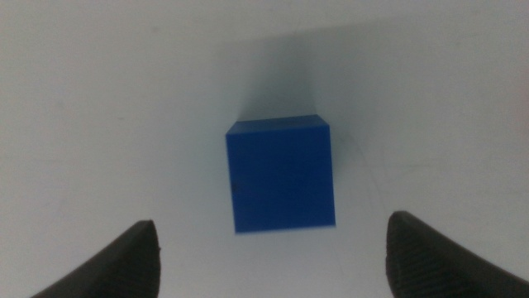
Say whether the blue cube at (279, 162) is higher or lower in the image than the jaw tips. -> higher
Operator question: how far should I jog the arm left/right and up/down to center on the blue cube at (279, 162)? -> right 0.3 cm / up 0.5 cm
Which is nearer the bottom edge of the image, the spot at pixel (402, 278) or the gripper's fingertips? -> the spot at pixel (402, 278)
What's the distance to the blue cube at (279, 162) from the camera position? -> ~17.0 cm
